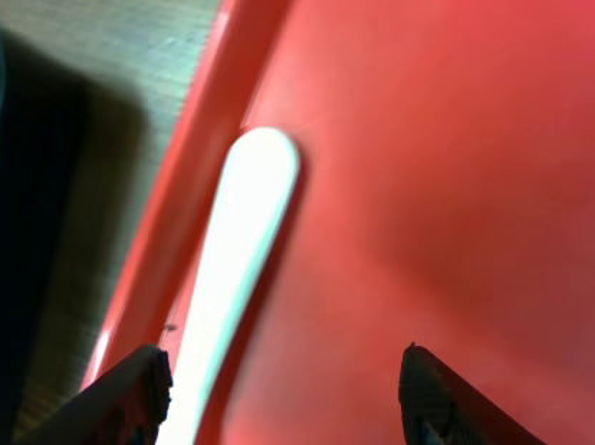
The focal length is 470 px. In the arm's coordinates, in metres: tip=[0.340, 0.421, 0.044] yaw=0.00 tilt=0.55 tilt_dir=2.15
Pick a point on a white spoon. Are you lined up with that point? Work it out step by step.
White spoon: pixel (262, 161)
Spot straight below the gripper: (332, 315)
Error right in the image ≈ -0.020 m
Error up in the image ≈ 0.047 m
Image right, in the arm's axes = (cos(yaw), sin(yaw)) = (cos(0.00), sin(0.00)) = (1.000, 0.000)
Image up, in the arm's axes = (-sin(yaw), cos(yaw)) = (0.000, 1.000)
Move = error right · image right + error up · image up = -0.020 · (1.000, 0.000) + 0.047 · (0.000, 1.000) = (-0.020, 0.047) m
Goal = tip + move = (0.340, 0.421) + (-0.020, 0.047) = (0.320, 0.468) m
Distance to move = √((-0.020)² + 0.047²) = 0.051 m
Lined up (within 0.02 m)? 0.051 ≥ 0.02, so no
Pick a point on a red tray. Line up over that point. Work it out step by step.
Red tray: pixel (497, 78)
Spot straight below the gripper: (332, 315)
Error right in the image ≈ 0.047 m
Error up in the image ≈ 0.068 m
Image right, in the arm's axes = (cos(yaw), sin(yaw)) = (cos(0.00), sin(0.00)) = (1.000, 0.000)
Image up, in the arm's axes = (-sin(yaw), cos(yaw)) = (0.000, 1.000)
Move = error right · image right + error up · image up = 0.047 · (1.000, 0.000) + 0.068 · (0.000, 1.000) = (0.047, 0.068) m
Goal = tip + move = (0.340, 0.421) + (0.047, 0.068) = (0.387, 0.489) m
Distance to move = √(0.047² + 0.068²) = 0.083 m
Lined up already (within 0.02 m)? 0.083 ≥ 0.02, so no
